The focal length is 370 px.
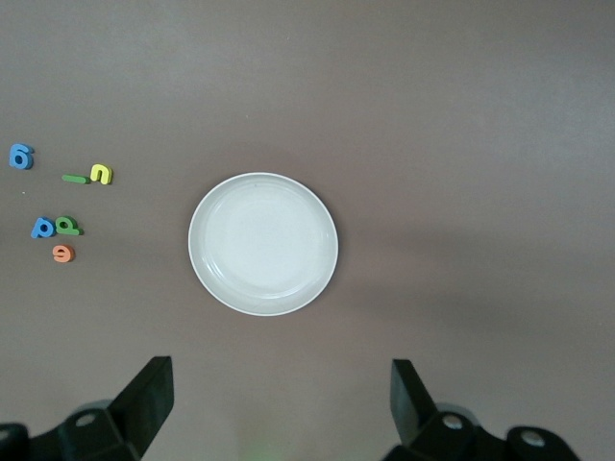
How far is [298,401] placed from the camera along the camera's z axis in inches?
23.04

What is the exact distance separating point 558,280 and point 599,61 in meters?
0.28

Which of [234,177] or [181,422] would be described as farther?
[181,422]

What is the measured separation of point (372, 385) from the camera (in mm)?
573

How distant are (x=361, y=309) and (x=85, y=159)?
17.03 inches

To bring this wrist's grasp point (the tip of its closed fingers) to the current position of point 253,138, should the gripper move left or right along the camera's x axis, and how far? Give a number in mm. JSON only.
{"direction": "left", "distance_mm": 62}

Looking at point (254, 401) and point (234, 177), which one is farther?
point (254, 401)

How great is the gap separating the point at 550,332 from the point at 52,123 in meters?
0.75

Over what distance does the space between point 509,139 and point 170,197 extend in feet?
1.48

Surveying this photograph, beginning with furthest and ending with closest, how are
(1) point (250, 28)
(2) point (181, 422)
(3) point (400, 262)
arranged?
(2) point (181, 422) → (3) point (400, 262) → (1) point (250, 28)

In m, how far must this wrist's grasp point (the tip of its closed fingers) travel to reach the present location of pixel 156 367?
0.05

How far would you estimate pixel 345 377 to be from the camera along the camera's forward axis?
0.57 meters

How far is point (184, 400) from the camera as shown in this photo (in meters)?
0.59

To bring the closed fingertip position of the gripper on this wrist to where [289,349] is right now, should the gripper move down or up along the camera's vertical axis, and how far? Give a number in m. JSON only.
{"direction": "down", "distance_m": 0.117}

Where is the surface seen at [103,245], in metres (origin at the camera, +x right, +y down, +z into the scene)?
(-0.294, 0.019, 0.525)

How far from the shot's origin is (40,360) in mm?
579

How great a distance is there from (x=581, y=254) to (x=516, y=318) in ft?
0.41

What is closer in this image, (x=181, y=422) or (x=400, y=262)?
(x=400, y=262)

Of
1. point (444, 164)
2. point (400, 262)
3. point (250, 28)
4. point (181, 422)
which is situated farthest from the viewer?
point (181, 422)

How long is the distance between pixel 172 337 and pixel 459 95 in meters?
0.53

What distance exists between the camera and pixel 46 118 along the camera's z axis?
1.576 feet

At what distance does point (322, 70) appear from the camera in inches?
17.95

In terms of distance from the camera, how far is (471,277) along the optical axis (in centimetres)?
52.1

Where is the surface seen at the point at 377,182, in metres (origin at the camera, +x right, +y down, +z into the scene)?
(0.089, -0.065, 0.491)

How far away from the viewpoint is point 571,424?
58.1 centimetres

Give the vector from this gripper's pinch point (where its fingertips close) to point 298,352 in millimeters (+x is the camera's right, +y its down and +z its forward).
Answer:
(-7, 123, 398)

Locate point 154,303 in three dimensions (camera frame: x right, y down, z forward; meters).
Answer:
(-0.230, 0.105, 0.547)
